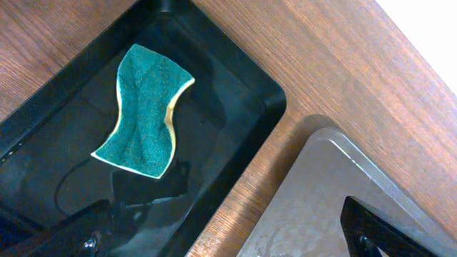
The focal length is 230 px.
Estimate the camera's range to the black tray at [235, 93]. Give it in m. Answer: 0.288 meters.
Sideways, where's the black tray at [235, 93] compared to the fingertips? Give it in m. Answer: 0.009 meters to the right.
